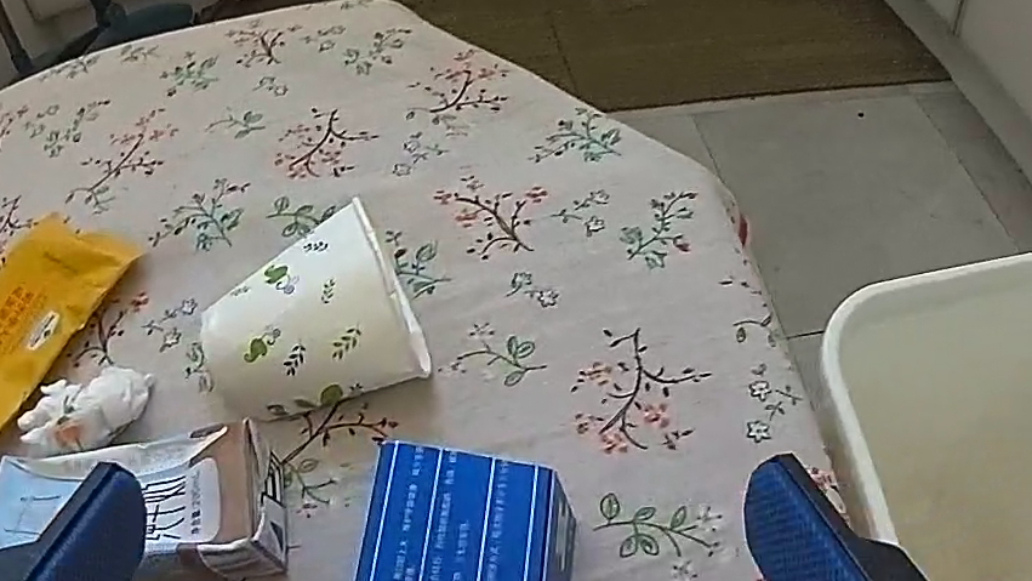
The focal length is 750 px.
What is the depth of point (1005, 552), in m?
0.334
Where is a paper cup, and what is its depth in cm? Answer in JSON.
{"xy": [317, 329], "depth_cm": 27.8}
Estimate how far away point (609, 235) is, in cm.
33.2
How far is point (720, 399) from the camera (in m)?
0.270
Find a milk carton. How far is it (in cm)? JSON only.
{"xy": [207, 517], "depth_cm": 23.5}
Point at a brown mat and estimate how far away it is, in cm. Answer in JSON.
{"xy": [656, 20], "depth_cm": 88.9}
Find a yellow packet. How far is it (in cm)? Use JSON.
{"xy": [38, 323], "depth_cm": 33.4}
